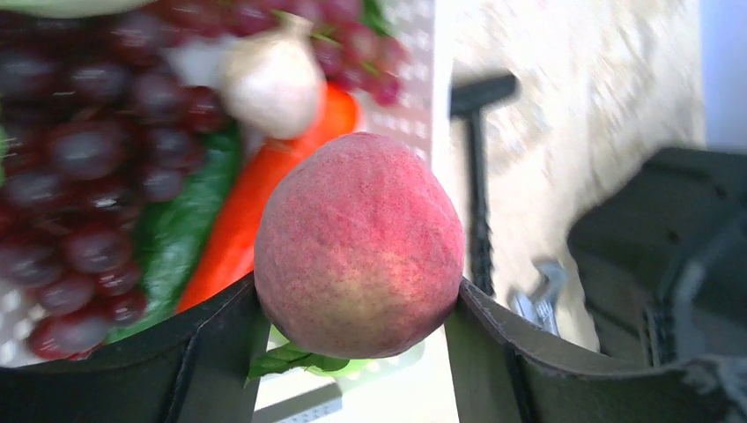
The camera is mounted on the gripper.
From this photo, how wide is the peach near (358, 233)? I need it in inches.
roughly 2.5in
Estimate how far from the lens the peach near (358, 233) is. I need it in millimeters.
roughly 100mm
